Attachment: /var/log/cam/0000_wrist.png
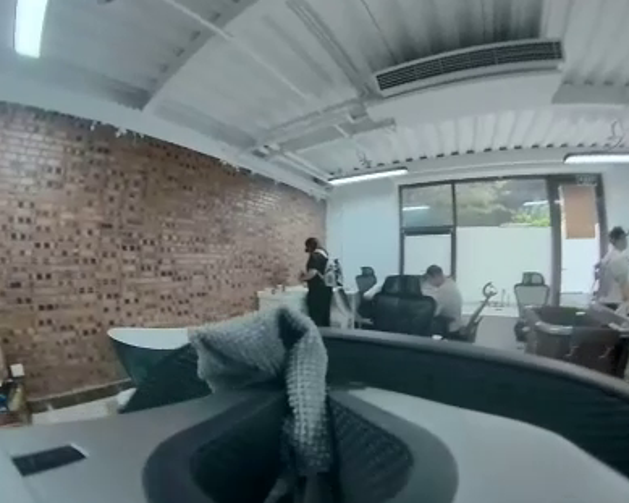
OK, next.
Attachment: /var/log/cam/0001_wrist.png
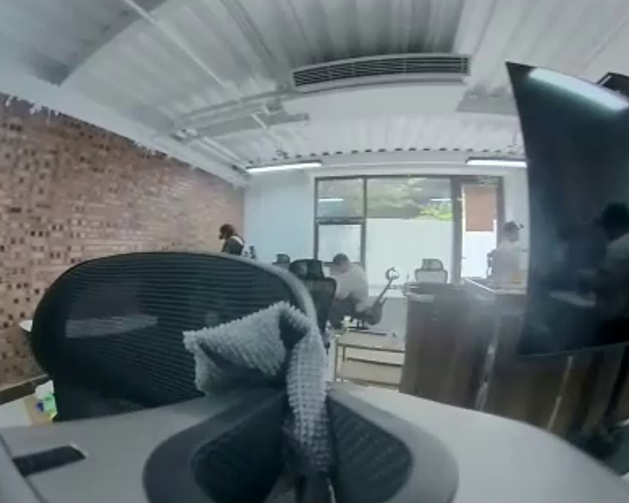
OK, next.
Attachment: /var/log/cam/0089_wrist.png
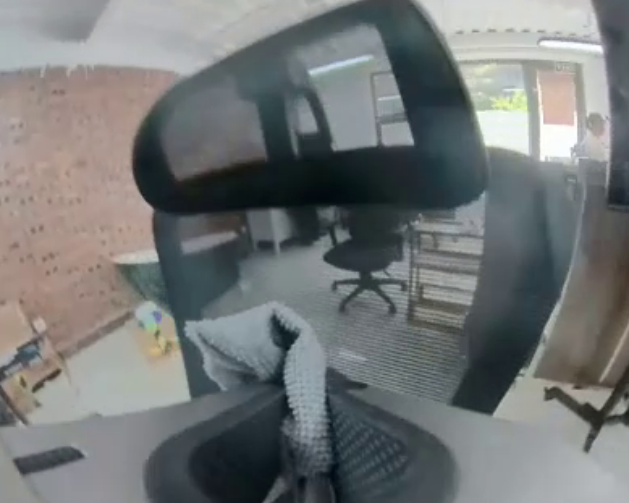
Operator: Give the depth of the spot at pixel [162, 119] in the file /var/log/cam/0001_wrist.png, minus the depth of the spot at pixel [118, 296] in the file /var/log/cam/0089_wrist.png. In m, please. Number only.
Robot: 0.6
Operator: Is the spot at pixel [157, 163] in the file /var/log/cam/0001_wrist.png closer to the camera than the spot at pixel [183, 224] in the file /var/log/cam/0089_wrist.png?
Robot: No
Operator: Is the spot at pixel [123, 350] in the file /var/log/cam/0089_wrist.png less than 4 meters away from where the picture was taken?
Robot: Yes
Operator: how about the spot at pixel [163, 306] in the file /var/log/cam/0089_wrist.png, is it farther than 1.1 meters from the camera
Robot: Yes
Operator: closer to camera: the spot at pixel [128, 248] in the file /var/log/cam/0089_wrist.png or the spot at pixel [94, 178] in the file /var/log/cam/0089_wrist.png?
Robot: spot at pixel [94, 178] in the file /var/log/cam/0089_wrist.png
